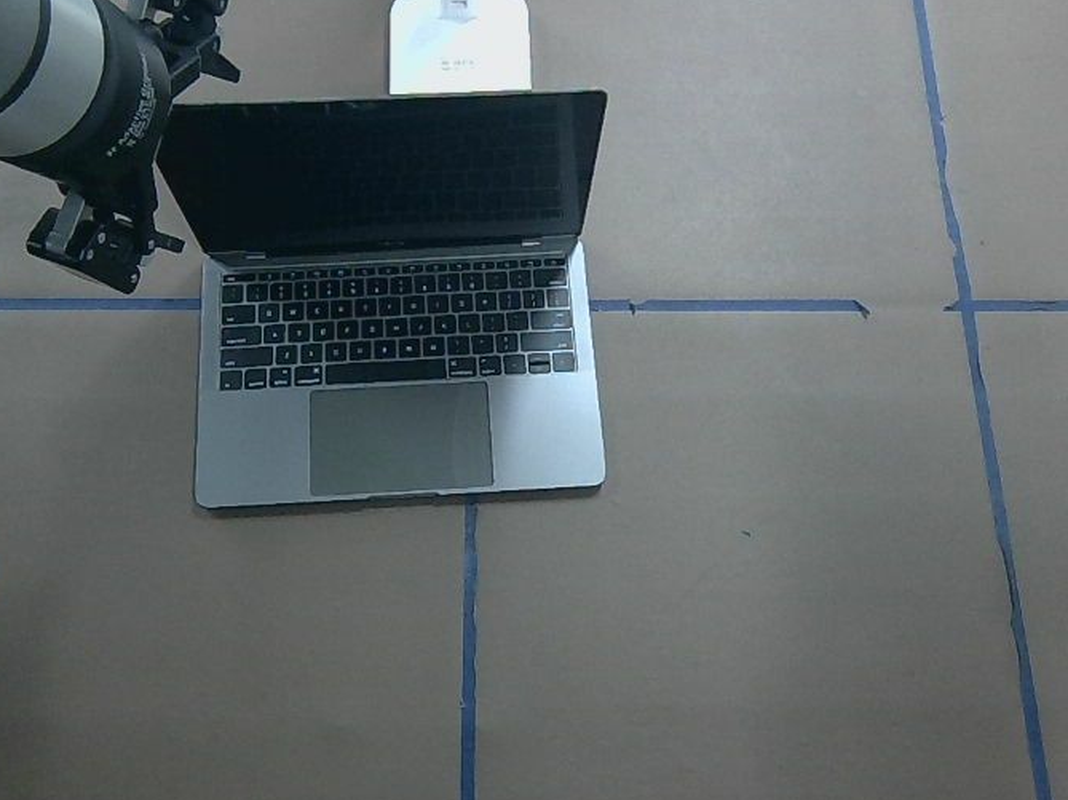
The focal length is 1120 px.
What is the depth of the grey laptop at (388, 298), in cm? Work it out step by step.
Real size ~ 30.3 cm
Opposite edges: (197, 303), (579, 292)
Apparent size = sqrt((579 - 197)**2 + (303 - 292)**2) = 382 px
Distance from the camera = focal length * real size / apparent size = 1120 * 30.3 / 382 = 88.8 cm
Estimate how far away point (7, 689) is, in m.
0.787
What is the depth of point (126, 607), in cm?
81.2
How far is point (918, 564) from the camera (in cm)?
82.3
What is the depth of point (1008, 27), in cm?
99.6
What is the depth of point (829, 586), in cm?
82.1
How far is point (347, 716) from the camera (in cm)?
78.6
